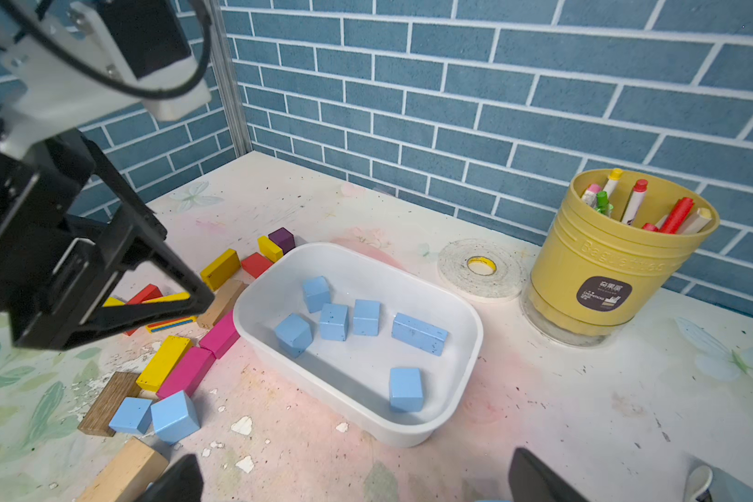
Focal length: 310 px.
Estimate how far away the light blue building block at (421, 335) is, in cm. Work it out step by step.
Real size: about 6.1 cm
Endpoints: (393, 324), (444, 344)
Size in pixels = sqrt((444 - 393)^2 + (344 - 324)^2) = 55 px
Distance from the camera = focal length * real size / size in pixels = 310 * 6.1 / 55 = 34.4 cm
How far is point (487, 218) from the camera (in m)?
0.557
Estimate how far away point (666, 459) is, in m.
0.289
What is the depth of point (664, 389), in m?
0.335
